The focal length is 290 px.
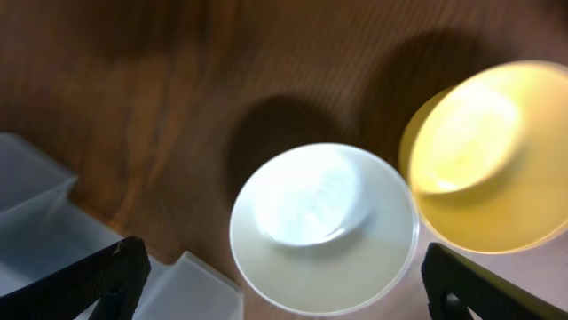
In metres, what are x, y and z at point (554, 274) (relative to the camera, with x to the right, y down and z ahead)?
(0.228, 0.096, 0.239)

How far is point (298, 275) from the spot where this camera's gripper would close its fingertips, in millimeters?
145

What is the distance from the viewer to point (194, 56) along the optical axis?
8.03 inches

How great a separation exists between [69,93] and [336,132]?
20.0 centimetres

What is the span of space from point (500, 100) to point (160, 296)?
30.9 cm

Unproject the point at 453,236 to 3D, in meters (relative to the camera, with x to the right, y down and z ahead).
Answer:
(0.119, 0.054, 0.198)

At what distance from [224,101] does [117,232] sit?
0.457 ft

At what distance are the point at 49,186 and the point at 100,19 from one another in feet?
0.429

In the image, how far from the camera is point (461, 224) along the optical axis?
0.683 ft

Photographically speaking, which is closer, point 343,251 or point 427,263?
point 427,263

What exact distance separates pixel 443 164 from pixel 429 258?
0.488 ft

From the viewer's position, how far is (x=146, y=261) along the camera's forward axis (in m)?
0.098

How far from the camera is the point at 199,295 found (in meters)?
0.243

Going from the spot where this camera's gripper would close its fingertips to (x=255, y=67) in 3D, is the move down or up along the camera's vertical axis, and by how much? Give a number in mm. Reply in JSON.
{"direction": "up", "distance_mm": 100}

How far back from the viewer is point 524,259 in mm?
236

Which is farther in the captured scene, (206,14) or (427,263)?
(206,14)

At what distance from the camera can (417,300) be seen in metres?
0.245

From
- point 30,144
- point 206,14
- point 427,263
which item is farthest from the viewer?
point 30,144

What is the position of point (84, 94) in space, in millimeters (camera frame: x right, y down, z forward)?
(-145, -47, 210)

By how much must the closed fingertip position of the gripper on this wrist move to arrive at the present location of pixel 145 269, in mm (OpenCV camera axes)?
(-45, 2, 1)

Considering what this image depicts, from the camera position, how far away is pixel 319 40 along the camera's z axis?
0.200m

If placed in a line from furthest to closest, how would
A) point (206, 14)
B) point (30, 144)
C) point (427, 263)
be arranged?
point (30, 144) → point (206, 14) → point (427, 263)

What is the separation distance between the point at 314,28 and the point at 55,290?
0.195 metres

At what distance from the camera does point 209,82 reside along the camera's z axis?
208mm

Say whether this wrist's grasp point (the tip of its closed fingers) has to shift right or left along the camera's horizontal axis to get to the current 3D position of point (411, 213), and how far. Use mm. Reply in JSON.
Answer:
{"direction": "right", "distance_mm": 86}

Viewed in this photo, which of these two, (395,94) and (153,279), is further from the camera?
(153,279)

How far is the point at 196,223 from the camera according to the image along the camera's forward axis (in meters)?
0.232
